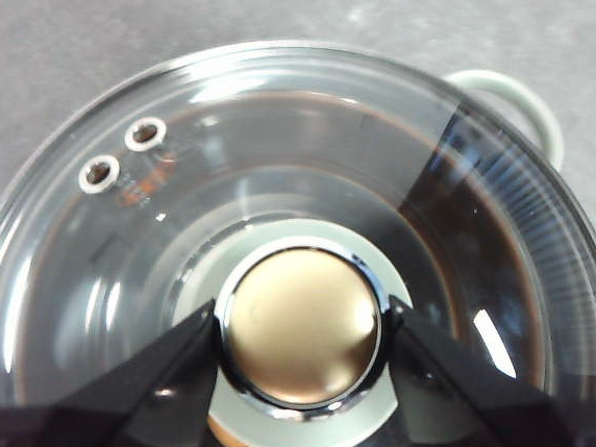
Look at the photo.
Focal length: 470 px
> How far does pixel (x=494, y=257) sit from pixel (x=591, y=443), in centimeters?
About 12.4 cm
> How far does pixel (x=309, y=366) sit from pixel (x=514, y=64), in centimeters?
About 34.7 cm
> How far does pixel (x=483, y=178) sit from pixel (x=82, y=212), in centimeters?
About 14.1 cm
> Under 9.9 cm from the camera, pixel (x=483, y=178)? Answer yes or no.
No
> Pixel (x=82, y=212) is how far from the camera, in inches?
About 6.4 in
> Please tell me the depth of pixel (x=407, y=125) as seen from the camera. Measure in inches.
About 7.0 in
